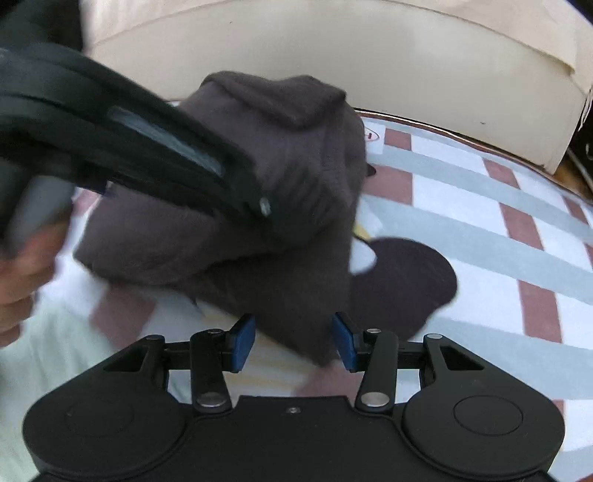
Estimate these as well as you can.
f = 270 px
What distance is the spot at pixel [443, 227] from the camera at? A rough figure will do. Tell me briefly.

Maybe 0.27 meters.

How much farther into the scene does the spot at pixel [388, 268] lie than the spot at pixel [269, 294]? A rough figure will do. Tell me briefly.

About 0.04 meters further away.

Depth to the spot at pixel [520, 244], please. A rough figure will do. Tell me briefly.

0.25 meters from the camera.

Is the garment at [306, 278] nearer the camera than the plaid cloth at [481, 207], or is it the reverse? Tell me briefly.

the garment

